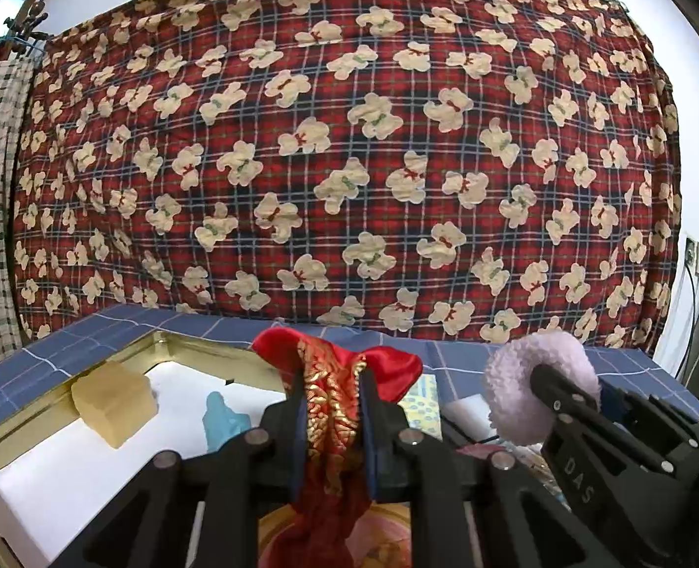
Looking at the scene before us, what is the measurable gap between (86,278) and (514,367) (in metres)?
0.805

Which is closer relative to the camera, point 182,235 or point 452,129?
point 452,129

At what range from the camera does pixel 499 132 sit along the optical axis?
1.269 feet

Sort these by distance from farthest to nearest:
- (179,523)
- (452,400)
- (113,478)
1. (452,400)
2. (113,478)
3. (179,523)

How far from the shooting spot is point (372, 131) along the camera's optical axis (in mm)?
389

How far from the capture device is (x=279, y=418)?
0.269 feet

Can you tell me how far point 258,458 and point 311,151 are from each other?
0.407 meters

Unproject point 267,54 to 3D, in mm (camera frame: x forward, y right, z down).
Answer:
(380, -128, -386)

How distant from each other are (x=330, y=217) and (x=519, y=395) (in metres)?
0.347

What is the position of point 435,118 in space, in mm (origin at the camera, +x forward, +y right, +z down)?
(379, 126, -241)

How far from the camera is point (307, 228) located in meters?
0.434

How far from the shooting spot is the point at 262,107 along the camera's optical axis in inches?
14.97

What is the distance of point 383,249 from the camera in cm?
44.0

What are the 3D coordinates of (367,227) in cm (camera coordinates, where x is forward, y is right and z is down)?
(43.2, 2.7, -8.2)

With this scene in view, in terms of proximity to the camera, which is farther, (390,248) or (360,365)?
(390,248)

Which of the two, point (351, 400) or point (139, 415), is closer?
point (351, 400)

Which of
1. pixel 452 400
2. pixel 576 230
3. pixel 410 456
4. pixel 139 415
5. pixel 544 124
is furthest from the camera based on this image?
pixel 576 230

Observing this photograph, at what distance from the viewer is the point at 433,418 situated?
192 millimetres

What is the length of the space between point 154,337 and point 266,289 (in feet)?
0.687

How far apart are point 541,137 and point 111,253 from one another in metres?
0.845

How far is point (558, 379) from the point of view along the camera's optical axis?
0.128 meters

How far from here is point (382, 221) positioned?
16.87 inches

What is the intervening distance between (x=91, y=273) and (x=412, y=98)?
2.426 ft
